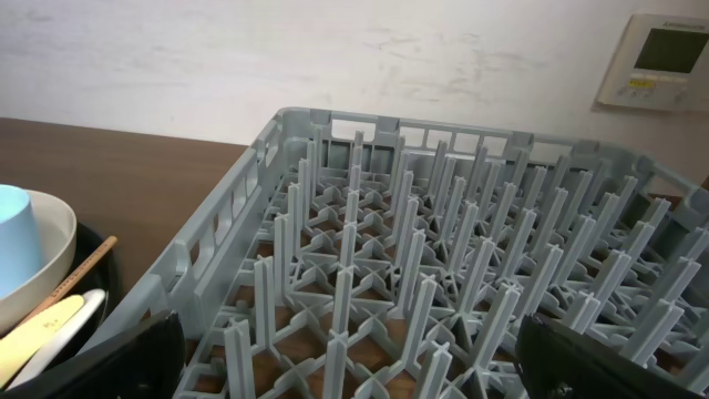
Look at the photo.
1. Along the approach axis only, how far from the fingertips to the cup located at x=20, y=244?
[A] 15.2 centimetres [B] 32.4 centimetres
[A] 15.2 centimetres
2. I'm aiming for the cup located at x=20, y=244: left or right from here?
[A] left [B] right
[A] left
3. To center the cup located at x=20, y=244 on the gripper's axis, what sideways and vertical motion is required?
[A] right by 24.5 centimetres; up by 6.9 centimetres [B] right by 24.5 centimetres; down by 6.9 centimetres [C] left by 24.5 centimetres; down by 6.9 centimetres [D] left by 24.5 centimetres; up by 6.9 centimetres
[C] left by 24.5 centimetres; down by 6.9 centimetres
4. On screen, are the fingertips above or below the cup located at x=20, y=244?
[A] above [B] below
[B] below
